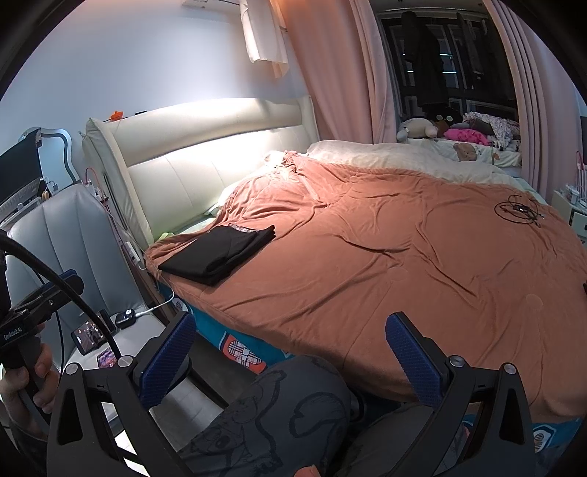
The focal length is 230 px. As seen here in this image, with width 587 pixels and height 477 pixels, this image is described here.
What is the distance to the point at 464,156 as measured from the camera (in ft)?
3.961

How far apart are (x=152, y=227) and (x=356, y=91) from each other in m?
1.618

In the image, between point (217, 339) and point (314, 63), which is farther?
point (314, 63)

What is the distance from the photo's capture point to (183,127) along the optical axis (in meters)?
1.138

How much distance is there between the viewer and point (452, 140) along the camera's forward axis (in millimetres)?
1355

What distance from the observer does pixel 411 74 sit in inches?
54.84

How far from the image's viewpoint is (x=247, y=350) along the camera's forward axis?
1.857 ft

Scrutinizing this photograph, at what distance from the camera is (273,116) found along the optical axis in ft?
5.733

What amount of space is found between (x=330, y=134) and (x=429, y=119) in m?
0.947

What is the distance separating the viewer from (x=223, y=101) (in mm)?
1352

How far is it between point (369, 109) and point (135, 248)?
177.8cm

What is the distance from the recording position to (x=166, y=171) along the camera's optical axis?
3.529 ft

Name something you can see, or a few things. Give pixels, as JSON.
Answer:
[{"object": "grey printed trouser leg", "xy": [278, 414]}]

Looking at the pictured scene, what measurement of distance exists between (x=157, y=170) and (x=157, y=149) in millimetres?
139

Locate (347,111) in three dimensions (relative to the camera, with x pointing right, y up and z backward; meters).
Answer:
(0.420, 1.012, -1.470)

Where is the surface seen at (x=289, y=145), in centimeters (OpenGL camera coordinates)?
(-1.9, 87.9, -187.5)

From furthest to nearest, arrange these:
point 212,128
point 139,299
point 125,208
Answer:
point 212,128
point 125,208
point 139,299
